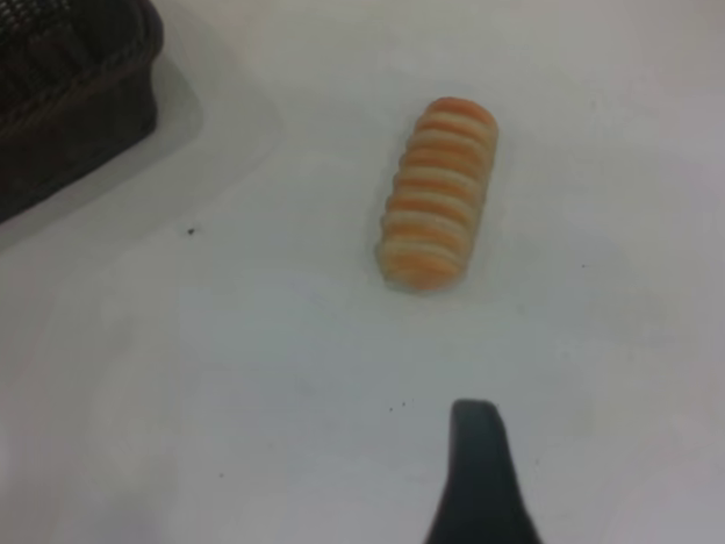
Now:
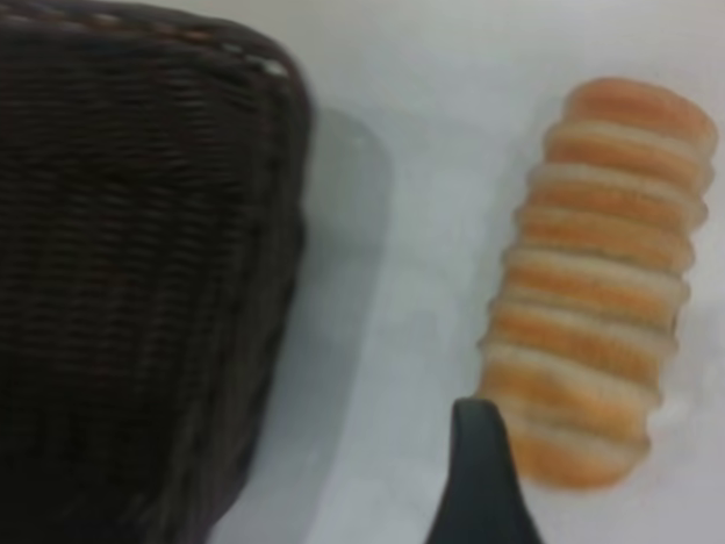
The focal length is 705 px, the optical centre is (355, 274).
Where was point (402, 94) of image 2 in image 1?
[336, 112]
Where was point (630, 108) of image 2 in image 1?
[457, 109]
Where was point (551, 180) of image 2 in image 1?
[421, 137]
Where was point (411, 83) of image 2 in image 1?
[342, 107]
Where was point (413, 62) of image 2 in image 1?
[342, 97]
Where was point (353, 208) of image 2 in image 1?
[308, 166]
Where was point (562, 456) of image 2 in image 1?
[428, 258]
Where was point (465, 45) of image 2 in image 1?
[371, 91]
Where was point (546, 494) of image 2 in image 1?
[417, 305]
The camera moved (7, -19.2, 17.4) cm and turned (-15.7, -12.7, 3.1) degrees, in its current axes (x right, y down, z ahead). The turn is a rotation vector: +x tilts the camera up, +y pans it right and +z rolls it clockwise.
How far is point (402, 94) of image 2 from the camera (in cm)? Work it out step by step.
Match in image 1: (336, 112)
Lens distortion: small
Corrected for the turn = (336, 112) rotated by (15.7, 12.7, -3.1) degrees = (486, -120)
Disparity in y = -120 − 94 = -214 px
Pixels from centre = -120 − 274 = -394 px
Depth = (focal length × move down − pixels from centre × move ahead) ÷ disparity = (705 × (-19.2) − (-394) × 17.4) ÷ (-214) = (-13536 − (-6855.6)) ÷ (-214) = -6680.4 ÷ (-214) = 31.2 cm
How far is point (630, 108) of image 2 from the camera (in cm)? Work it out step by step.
Match in image 1: (457, 109)
Lens distortion: small
Corrected for the turn = (457, 109) rotated by (15.7, 12.7, -3.1) degrees = (631, -145)
Disparity in y = -145 − 108 = -253 px
Pixels from centre = -145 − 274 = -419 px
Depth = (focal length × move down − pixels from centre × move ahead) ÷ disparity = (705 × (-19.2) − (-419) × 17.4) ÷ (-253) = (-13536 − (-7290.6)) ÷ (-253) = -6245.4 ÷ (-253) = 24.7 cm
